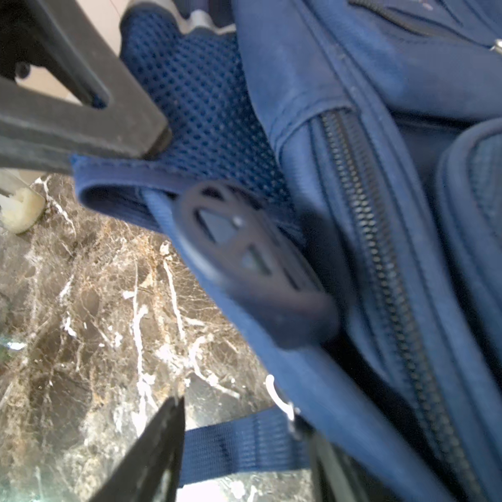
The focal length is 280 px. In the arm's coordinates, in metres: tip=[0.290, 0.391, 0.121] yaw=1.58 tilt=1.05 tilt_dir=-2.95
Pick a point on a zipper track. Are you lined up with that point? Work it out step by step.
Zipper track: pixel (362, 190)
Going straight down, the gripper lands at: (299, 426)
Offset right in the picture ≈ 0.043 m
Offset up in the picture ≈ 0.042 m
Picture right, in the arm's axes = (cos(yaw), sin(yaw)) = (cos(1.58), sin(1.58)) = (-0.009, 1.000)
Picture up, in the arm's axes = (-sin(yaw), cos(yaw)) = (-1.000, -0.009)
Move = offset right · picture right + offset up · picture up = 0.043 · (-0.009, 1.000) + 0.042 · (-1.000, -0.009) = (-0.042, 0.043) m
Target = tip + move = (0.290, 0.391) + (-0.042, 0.043) = (0.248, 0.434) m
Distance to move = √((-0.042)² + 0.043²) = 0.060 m
Lined up (within 0.02 m)? 0.060 ≥ 0.02, so no
